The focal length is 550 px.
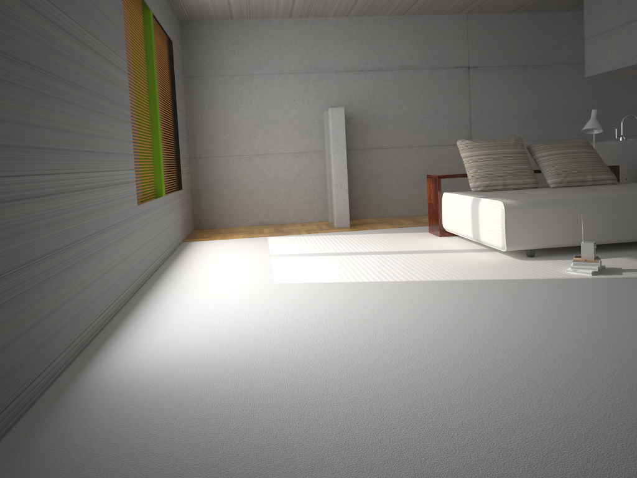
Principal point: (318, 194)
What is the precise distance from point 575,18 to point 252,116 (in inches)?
215

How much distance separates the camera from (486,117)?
8.84 meters

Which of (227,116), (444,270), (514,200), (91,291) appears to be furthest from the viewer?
(227,116)

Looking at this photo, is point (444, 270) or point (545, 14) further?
point (545, 14)

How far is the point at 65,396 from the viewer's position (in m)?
2.39

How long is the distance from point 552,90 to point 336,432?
8.32 metres

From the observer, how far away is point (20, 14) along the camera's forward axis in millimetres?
2414

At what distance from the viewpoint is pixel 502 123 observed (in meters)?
8.87

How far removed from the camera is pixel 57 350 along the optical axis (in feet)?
8.57

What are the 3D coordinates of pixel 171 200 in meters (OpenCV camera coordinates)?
(-1.69, 0.07, 6.32)

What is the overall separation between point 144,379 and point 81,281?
0.79m

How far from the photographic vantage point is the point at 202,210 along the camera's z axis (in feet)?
27.6

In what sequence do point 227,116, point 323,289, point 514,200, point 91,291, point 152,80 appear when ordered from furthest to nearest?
point 227,116
point 152,80
point 514,200
point 323,289
point 91,291

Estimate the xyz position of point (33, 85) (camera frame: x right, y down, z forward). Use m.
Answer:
(-1.30, -0.50, 2.51)

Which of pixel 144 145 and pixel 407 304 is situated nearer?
pixel 407 304

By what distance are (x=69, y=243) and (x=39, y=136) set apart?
607mm

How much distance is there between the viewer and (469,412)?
2.04 meters

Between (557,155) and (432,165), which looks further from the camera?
(432,165)

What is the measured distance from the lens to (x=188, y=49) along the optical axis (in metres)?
8.26

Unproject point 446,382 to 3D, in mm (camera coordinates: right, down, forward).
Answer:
(541, 793, 2326)

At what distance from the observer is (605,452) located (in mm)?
1733

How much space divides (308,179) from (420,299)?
16.5 feet

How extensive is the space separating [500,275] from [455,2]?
5085 mm
